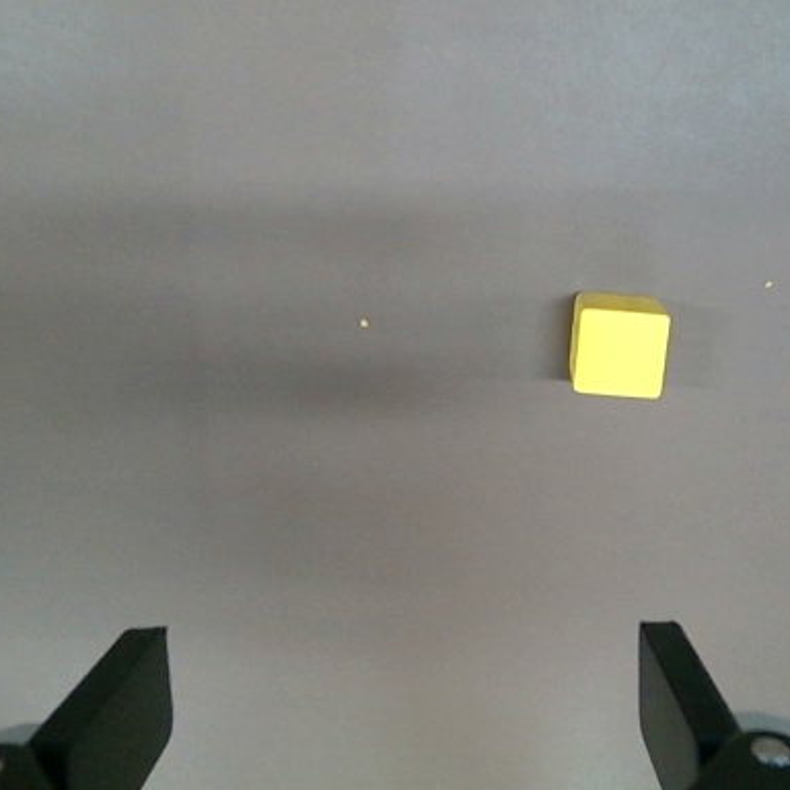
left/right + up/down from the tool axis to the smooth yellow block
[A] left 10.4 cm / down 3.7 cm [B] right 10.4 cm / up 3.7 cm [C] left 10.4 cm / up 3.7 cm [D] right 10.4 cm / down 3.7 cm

B

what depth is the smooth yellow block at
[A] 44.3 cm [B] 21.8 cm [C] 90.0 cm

A

